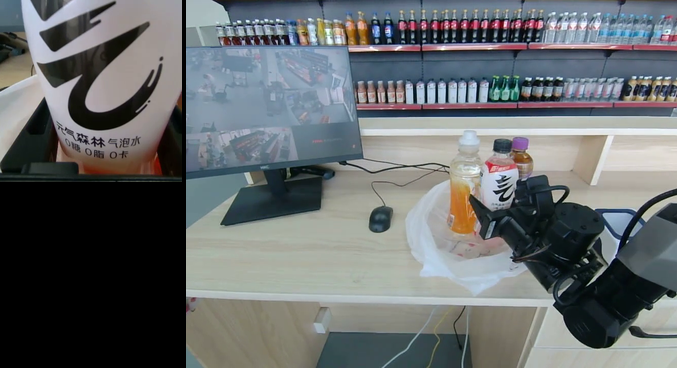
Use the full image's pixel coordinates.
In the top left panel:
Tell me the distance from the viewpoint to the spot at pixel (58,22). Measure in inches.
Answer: 2in
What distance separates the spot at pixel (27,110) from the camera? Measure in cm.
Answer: 21cm
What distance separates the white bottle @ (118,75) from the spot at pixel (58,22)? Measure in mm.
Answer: 24mm
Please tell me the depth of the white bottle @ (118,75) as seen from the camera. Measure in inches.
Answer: 2in
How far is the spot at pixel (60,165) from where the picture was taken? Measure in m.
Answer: 0.06m
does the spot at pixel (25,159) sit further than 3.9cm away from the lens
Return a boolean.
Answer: True
